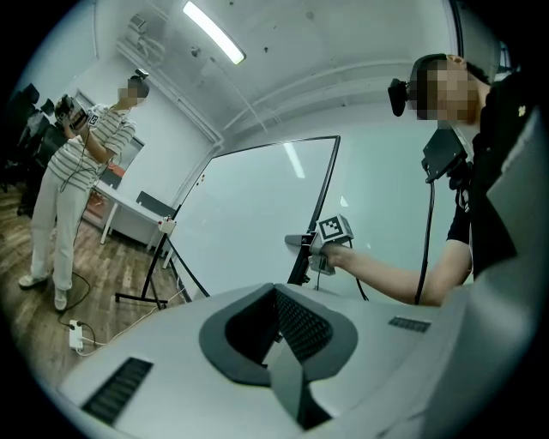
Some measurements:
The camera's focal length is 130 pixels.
What distance is the whiteboard located at (258, 215) from the camera at (inches)? A rough figure will do. Say it as you would aloud.
=> Twenty-one inches.
Say how far the whiteboard located at (258, 215) is from the surface at (369, 240). Report lengths in inches. A rough figure will do. Say it as you would aloud.
=> Twenty-one inches.
Checking: how far is the surface at (219, 230) from my camera right now (inches)? A rough figure will do. Say it as you would aloud.
=> Twenty-five inches.
From the viewpoint of this shot, is the surface at (330, 257) under 8 inches away? (Y/N)
=> N.
dist the surface at (344, 201) to the surface at (177, 149) (inches)? A rough figure will do. Say it as you would aloud.
=> One hundred fifteen inches.
Between the surface at (331, 238) and the surface at (369, 240), what's closest to the camera?
=> The surface at (331, 238).
